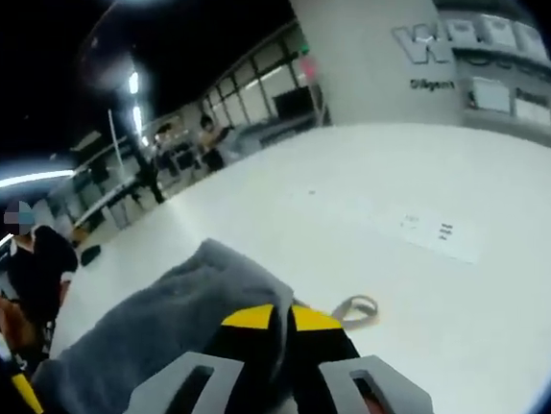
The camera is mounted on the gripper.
<question>Where along the depth axis is the point at (428, 269), counting from the camera?</question>
<answer>12.9 cm</answer>
<question>How far away from the viewer does the point at (358, 296) sit?</question>
<answer>13.8 cm</answer>
<question>Estimate depth: the point at (406, 138).</question>
<answer>43.9 cm</answer>
<question>The point at (240, 284) closer than 30 cm to the lens? Return a boolean.</question>
<answer>True</answer>
<question>Where along the depth axis is the point at (253, 68), counting from the camera?</question>
<answer>371.7 cm</answer>
<question>Which one is closer up, the point at (160, 87) or the point at (292, 65)?</question>
<answer>The point at (292, 65)</answer>
<question>For the log: distance between the point at (160, 87) and the point at (358, 296)?</question>
<answer>542.6 cm</answer>
<question>How far does the point at (406, 138) sit from the point at (240, 284)?</question>
<answer>53.2 cm</answer>
